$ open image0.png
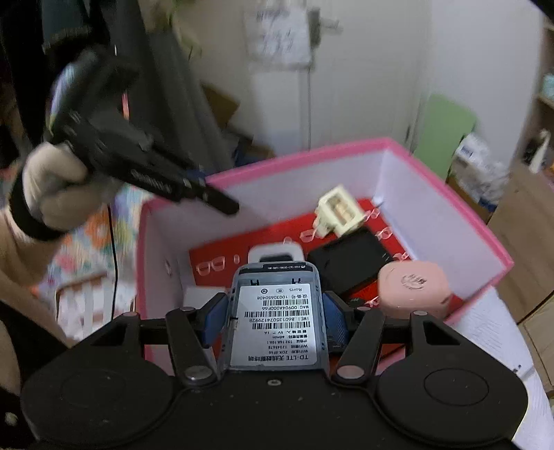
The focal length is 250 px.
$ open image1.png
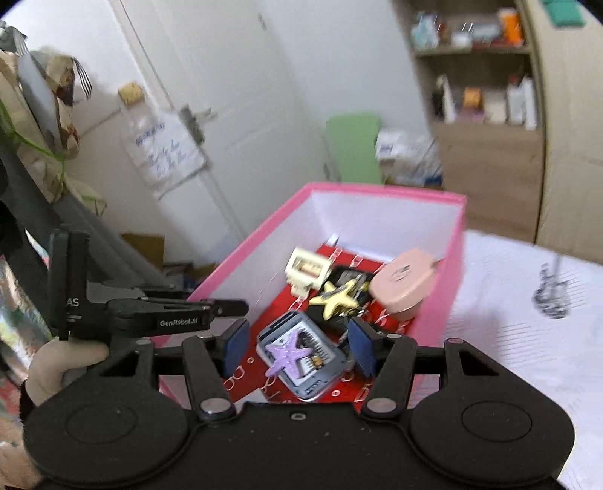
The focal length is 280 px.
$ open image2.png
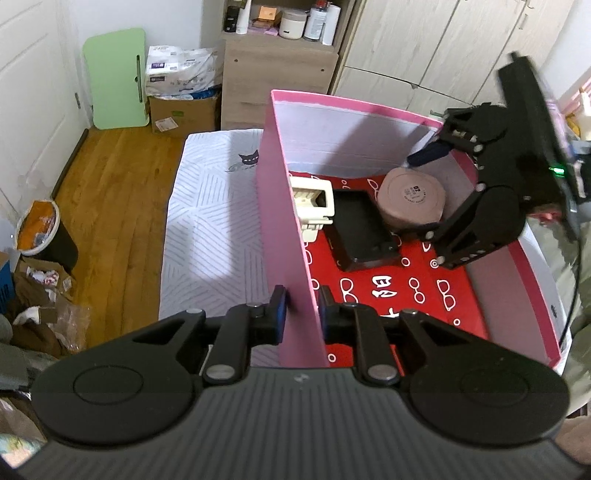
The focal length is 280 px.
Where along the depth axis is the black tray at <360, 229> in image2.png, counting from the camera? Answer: 27.0 cm
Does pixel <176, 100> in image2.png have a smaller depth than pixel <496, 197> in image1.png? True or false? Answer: false
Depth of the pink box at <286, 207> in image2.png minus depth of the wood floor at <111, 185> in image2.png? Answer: -93.1 cm
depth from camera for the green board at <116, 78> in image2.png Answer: 106.9 cm
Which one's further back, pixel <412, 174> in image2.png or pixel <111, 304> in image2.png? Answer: pixel <111, 304> in image2.png
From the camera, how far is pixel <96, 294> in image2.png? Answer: 83.4 cm
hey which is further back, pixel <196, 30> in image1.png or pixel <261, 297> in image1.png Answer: pixel <196, 30> in image1.png
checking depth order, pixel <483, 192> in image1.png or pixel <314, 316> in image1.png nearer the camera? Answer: pixel <314, 316> in image1.png
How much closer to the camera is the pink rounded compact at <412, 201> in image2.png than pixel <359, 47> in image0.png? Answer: 78.6 cm
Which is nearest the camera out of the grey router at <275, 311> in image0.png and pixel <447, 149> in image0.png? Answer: the grey router at <275, 311> in image0.png
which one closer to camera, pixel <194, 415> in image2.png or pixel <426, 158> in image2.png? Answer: pixel <194, 415> in image2.png
